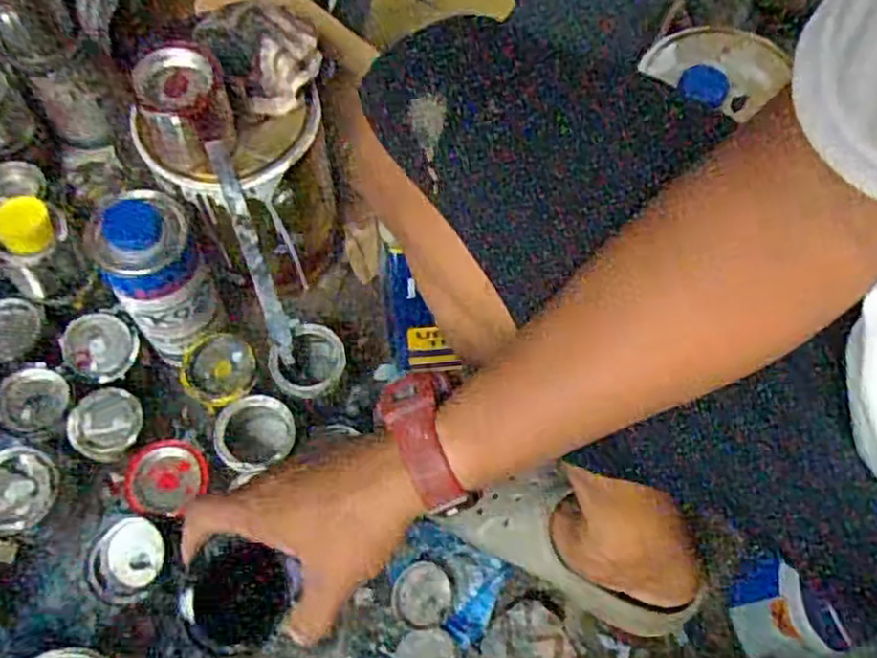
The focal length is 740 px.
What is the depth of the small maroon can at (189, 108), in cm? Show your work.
Edge pixels: (167, 44), (204, 173)
Actual span ≈ 11.2 cm
Apparent span = √((204 - 167)² + (173 - 44)²) = 134 px
Distance = focal length · actual span / apparent span = 740 · 11.2 / 134 = 61.9 cm
